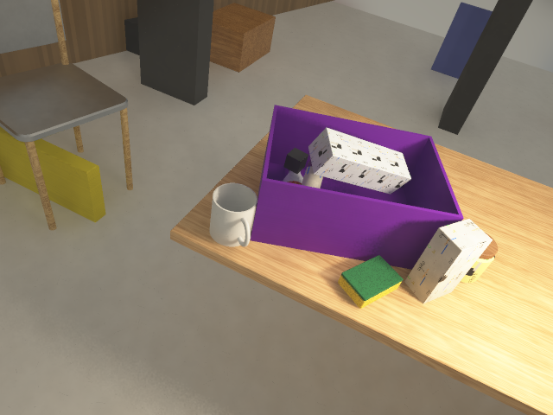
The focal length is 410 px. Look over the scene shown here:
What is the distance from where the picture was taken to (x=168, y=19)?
7.519ft

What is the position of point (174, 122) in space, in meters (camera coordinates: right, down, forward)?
(-0.599, -0.502, 2.392)

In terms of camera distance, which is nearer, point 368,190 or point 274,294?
point 368,190

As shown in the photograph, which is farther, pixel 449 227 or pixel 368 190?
pixel 368 190

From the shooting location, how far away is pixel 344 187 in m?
1.075

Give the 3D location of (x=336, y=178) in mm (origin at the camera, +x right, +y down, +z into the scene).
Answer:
(131, -63, 887)

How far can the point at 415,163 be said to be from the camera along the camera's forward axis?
41.87 inches

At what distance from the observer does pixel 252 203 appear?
0.858 metres

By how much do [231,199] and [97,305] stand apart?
34.11 inches

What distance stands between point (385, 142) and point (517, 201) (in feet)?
1.552

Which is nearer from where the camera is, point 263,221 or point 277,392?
point 263,221

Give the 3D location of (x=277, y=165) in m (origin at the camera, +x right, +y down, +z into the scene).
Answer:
(0.003, -0.113, 1.093)

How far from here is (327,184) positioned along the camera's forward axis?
107.0cm

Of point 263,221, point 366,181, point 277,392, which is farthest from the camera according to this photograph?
point 277,392

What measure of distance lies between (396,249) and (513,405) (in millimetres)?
343

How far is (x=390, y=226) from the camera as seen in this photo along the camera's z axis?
32.34 inches

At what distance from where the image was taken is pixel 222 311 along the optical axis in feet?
4.991

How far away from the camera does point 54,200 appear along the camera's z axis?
69.12 inches

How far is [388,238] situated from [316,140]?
0.256 meters

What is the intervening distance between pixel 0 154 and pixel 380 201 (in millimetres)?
1680

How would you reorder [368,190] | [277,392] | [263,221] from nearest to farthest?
[263,221]
[368,190]
[277,392]

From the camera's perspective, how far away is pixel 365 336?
1.552 m

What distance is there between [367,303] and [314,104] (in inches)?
31.85
